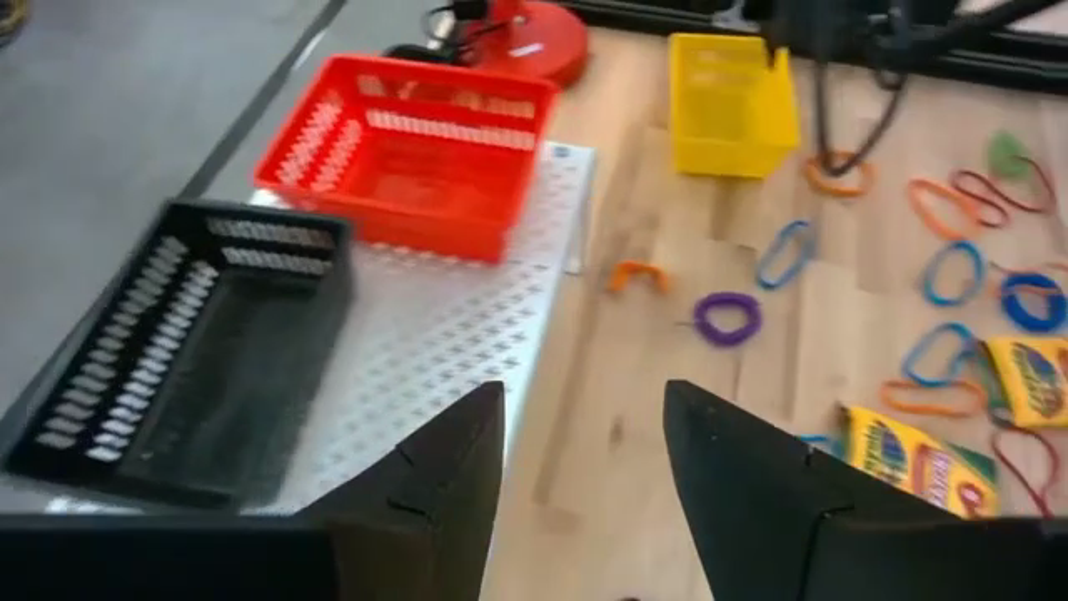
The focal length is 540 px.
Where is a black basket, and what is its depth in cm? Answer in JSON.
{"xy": [157, 418], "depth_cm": 28.9}
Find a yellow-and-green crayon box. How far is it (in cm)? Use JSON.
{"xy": [937, 469], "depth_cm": 37.7}
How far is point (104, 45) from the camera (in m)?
2.048
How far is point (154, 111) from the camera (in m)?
1.866
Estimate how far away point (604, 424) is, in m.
0.418
